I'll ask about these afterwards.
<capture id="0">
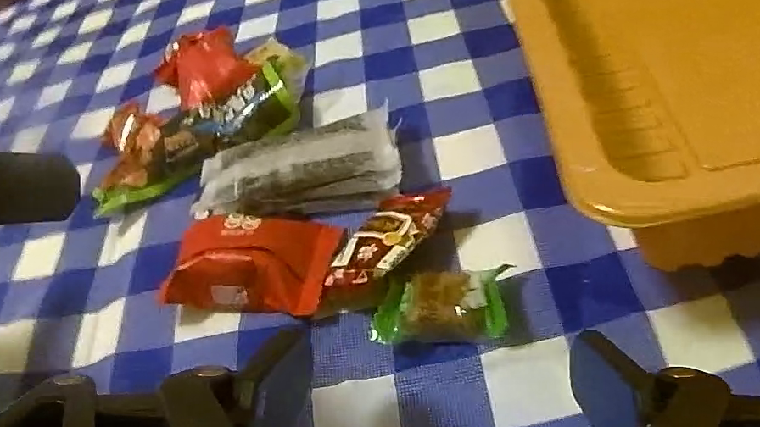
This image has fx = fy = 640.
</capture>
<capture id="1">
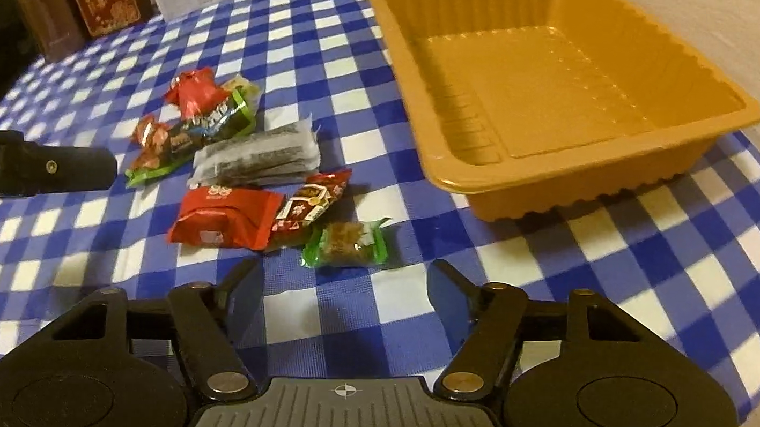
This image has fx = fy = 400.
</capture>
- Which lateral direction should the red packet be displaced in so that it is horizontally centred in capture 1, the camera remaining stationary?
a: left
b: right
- b
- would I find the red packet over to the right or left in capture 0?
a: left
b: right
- a
